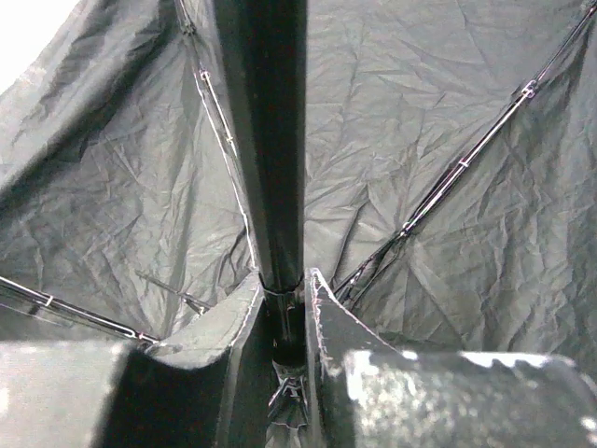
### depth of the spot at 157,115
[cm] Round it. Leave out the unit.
39

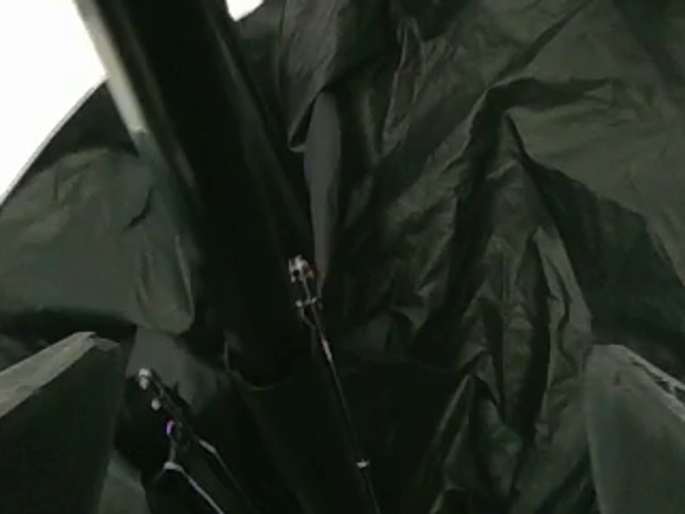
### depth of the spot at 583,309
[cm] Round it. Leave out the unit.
31

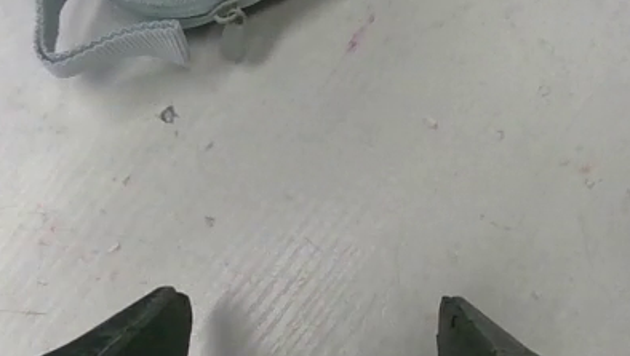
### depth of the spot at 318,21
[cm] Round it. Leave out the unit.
19

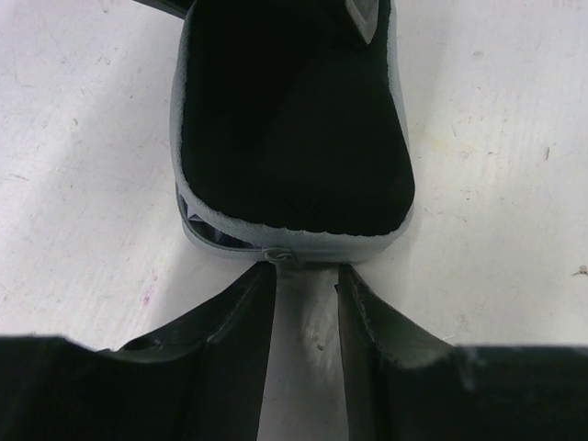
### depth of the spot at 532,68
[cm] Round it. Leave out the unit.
17

